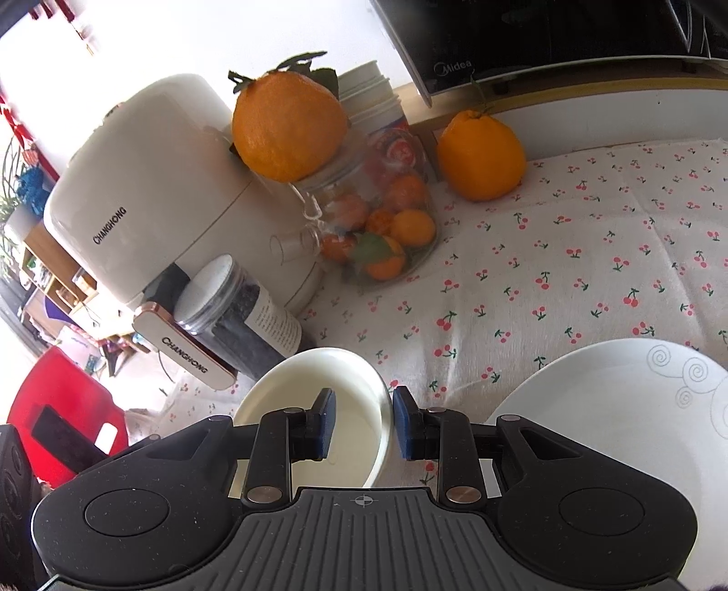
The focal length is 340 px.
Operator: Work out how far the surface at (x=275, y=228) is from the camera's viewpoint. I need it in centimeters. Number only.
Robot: 30.9
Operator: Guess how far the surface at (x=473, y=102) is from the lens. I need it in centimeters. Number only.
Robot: 35.1
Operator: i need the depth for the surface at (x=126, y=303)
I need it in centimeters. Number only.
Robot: 29.4
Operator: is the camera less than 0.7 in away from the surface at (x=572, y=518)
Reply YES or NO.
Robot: NO.
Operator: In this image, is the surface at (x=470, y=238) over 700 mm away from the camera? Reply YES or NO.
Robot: NO.
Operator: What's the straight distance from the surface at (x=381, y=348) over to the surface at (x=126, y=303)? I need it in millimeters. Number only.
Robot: 268
